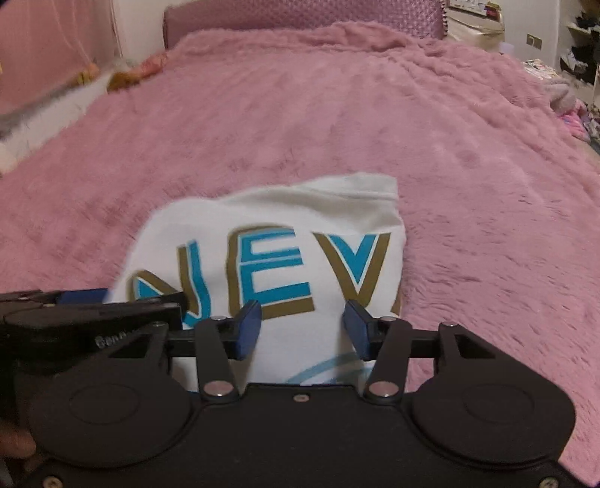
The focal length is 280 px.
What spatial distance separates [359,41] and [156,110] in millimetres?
1057

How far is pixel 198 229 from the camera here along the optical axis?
0.228 meters

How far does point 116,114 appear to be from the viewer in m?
0.636

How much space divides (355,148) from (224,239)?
23.1 cm

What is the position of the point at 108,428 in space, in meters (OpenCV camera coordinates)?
(-0.039, 0.037, 0.037)

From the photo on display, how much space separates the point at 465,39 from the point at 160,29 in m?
2.176

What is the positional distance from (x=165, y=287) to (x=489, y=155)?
443mm

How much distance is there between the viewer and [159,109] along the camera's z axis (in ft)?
1.923

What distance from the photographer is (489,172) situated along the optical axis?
0.307m

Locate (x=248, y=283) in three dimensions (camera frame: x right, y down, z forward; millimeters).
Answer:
(-34, 25, 176)

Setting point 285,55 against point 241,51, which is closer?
point 285,55

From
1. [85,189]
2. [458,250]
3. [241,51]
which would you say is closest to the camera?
[458,250]

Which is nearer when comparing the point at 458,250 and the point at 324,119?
the point at 458,250

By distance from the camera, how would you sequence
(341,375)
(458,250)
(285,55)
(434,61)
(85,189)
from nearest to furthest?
(341,375) → (458,250) → (85,189) → (434,61) → (285,55)

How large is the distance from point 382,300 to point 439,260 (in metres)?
0.086

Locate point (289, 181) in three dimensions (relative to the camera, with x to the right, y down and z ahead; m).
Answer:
(-0.013, -0.072, 0.312)

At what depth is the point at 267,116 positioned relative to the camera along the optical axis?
45.9 centimetres

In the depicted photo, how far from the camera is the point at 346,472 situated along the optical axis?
0.116 feet

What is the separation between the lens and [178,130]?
0.456 m

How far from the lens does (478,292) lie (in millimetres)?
190

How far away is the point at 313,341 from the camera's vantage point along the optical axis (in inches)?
5.95

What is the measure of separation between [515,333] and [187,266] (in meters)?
0.254

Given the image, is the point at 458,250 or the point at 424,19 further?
the point at 424,19
